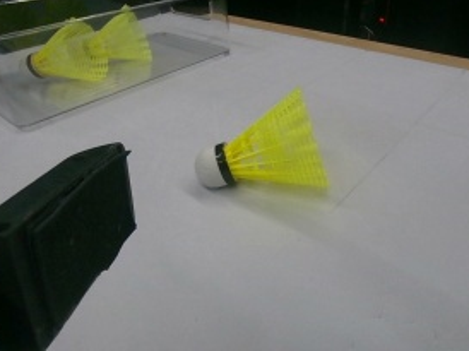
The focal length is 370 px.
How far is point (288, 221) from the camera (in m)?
0.21
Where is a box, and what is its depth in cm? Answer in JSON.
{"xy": [21, 17], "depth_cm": 39.3}
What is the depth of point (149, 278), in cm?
18.3
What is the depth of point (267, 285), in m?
0.18
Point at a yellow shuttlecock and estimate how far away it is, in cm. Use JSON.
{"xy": [271, 154], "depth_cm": 22.7}
